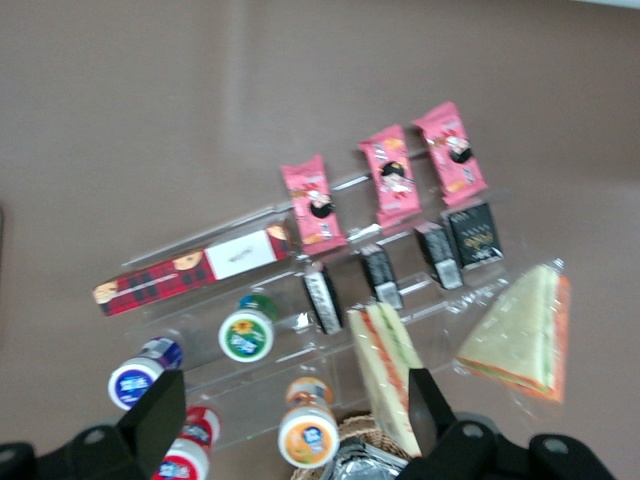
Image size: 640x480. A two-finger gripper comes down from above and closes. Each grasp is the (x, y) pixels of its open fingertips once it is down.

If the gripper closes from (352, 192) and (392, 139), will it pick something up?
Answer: No

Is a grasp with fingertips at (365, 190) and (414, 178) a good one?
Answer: Yes

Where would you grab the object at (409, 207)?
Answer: [[363, 184], [412, 170]]

